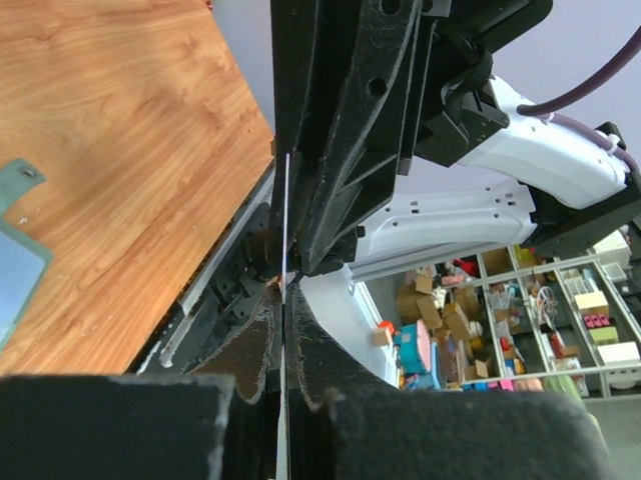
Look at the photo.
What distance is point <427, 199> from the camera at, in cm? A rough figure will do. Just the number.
48
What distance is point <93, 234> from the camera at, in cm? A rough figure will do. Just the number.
34
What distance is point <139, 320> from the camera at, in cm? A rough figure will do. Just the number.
36
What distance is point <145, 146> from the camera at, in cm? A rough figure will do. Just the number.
43
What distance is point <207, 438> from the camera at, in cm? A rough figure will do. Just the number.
3
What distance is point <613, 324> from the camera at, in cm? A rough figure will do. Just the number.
438
